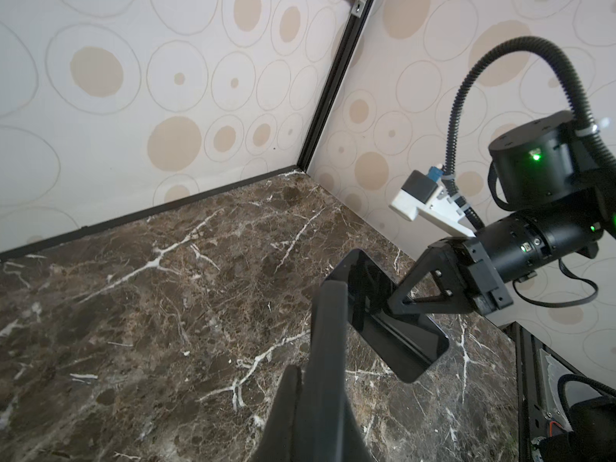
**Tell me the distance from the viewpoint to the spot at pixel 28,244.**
0.377 meters

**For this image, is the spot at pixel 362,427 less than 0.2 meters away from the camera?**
Nope

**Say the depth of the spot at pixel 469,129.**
0.589 meters

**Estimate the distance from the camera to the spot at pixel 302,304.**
0.460 meters

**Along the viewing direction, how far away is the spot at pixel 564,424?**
0.480 meters

